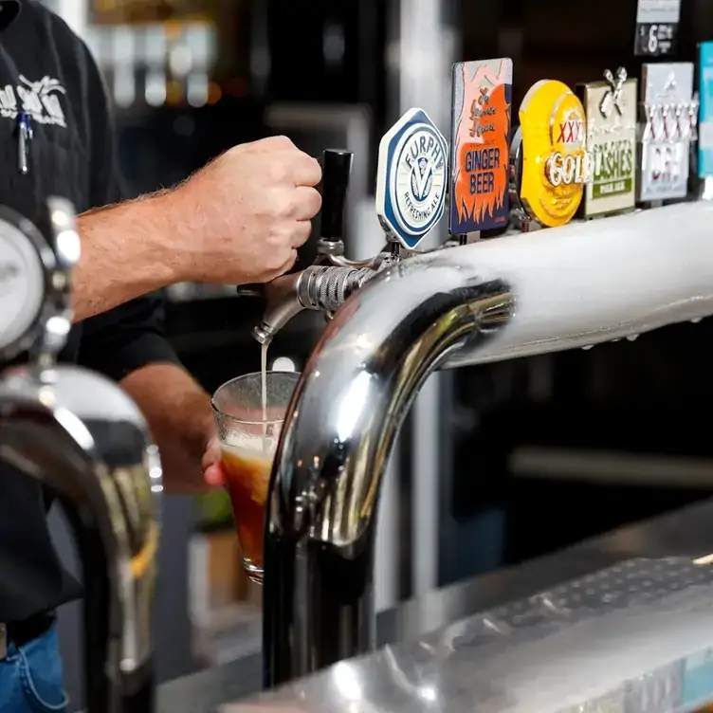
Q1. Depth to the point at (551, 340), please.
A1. approximately 1.28 meters

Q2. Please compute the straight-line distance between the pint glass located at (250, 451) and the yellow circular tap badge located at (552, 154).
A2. approximately 0.35 meters

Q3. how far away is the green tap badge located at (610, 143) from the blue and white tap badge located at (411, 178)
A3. approximately 0.25 meters

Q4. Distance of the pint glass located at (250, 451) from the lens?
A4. approximately 1.47 meters

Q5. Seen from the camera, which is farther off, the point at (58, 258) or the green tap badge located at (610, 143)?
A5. the green tap badge located at (610, 143)

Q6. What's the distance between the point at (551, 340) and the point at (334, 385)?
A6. approximately 0.20 meters

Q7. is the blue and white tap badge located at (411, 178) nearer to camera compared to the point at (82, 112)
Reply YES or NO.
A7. YES

